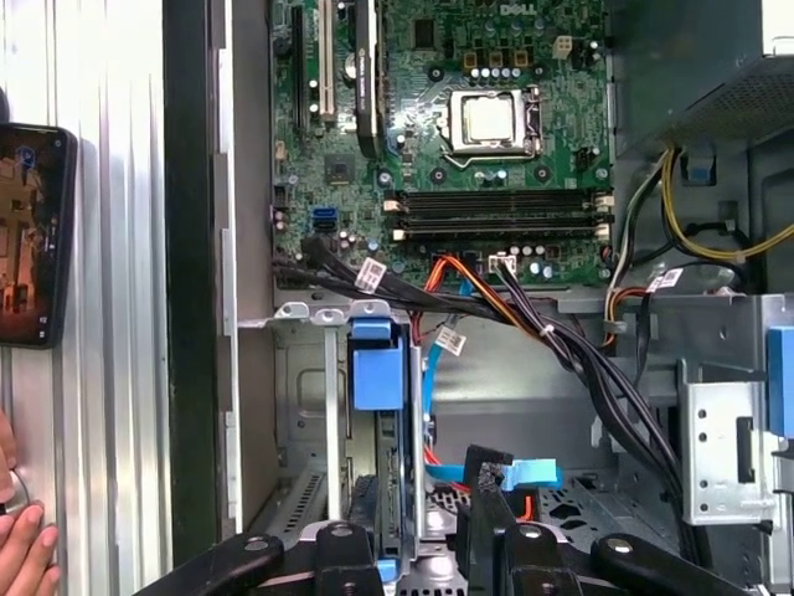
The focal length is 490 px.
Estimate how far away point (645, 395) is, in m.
0.30
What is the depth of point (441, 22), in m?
0.36
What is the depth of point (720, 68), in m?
0.24
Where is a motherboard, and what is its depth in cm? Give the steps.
Position in the image: (442, 129)
Edge pixels: (274, 143), (608, 143)
Size in pixels = 608 − 274 = 334 px
True size ≈ 24.2 cm
Depth = focal length × true size ÷ size in pixels = 490 × 24.2 ÷ 334 = 35.5 cm
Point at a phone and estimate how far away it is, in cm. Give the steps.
Position in the image: (37, 154)
Edge pixels: (39, 127), (39, 348)
Size in pixels = 348 − 127 = 221 px
True size ≈ 16.4 cm
Depth = focal length × true size ÷ size in pixels = 490 × 16.4 ÷ 221 = 36.4 cm
